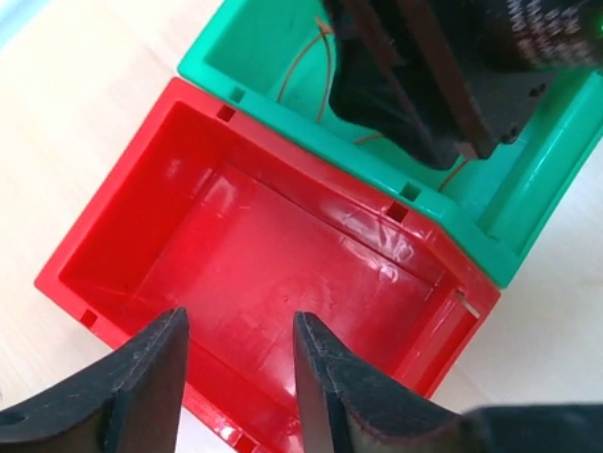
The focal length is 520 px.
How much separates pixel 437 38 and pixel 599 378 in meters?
0.202

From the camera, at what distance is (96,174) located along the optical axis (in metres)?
0.324

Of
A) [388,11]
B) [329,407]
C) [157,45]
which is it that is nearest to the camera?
[329,407]

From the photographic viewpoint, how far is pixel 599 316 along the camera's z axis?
0.870ft

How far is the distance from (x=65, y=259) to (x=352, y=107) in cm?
14.5

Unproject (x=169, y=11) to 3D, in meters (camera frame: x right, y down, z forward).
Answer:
(-0.088, -0.142, 0.344)

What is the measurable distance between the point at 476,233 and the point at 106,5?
11.36 inches

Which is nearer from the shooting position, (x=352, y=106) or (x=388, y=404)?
(x=388, y=404)

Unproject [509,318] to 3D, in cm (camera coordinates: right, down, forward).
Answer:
(10.7, 4.8, 27.1)

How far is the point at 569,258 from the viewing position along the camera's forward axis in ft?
0.899

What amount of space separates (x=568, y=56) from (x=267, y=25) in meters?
0.172

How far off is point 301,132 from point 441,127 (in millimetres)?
65

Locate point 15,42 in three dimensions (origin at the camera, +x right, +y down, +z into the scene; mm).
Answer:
(-203, -130, 357)

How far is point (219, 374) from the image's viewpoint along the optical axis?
0.255m

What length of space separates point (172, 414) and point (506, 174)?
0.747 feet

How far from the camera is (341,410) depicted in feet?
0.251

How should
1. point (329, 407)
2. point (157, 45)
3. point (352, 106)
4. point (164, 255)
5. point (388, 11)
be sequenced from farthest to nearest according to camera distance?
1. point (157, 45)
2. point (164, 255)
3. point (352, 106)
4. point (388, 11)
5. point (329, 407)

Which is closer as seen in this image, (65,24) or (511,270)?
(511,270)

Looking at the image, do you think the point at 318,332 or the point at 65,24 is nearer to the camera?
the point at 318,332

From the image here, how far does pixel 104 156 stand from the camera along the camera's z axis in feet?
1.071

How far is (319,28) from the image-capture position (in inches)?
12.62

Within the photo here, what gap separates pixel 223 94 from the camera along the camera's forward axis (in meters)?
0.236

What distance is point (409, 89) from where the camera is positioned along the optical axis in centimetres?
16.9
